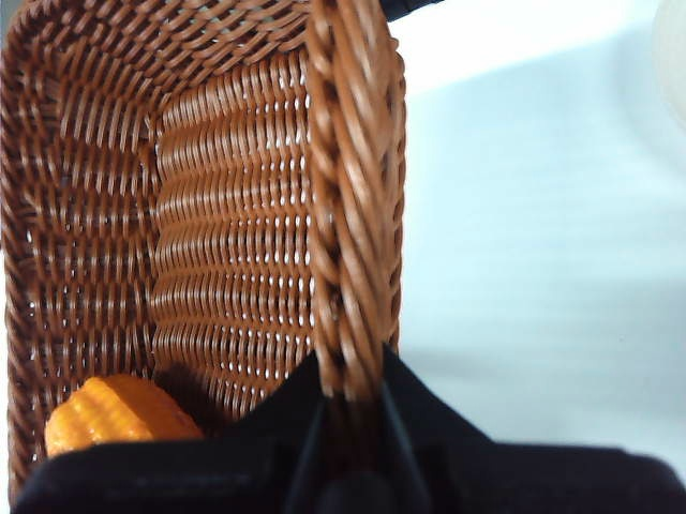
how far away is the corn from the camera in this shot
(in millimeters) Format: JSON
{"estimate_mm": 192}
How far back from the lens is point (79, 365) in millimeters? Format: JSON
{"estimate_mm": 221}
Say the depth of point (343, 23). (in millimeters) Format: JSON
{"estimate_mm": 102}
